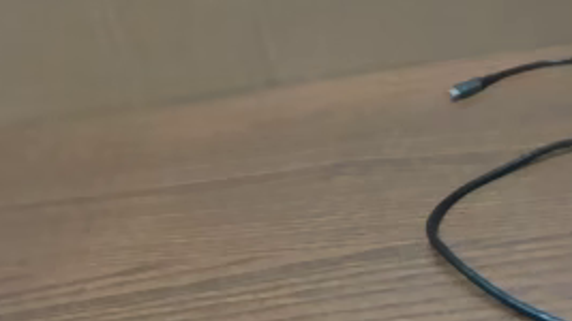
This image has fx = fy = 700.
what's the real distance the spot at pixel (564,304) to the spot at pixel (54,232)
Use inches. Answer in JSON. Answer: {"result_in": 14.1}
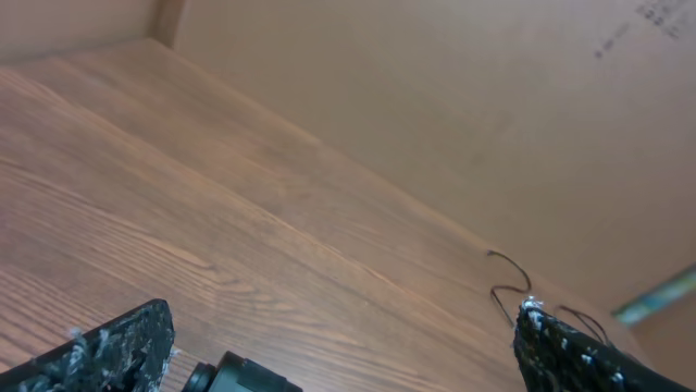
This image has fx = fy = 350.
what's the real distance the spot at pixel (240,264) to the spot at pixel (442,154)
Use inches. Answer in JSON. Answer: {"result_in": 24.1}
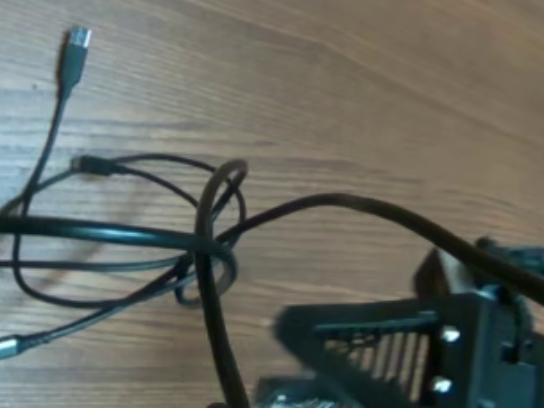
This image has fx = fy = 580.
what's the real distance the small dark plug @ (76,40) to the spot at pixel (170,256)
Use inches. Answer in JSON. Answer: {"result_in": 6.7}
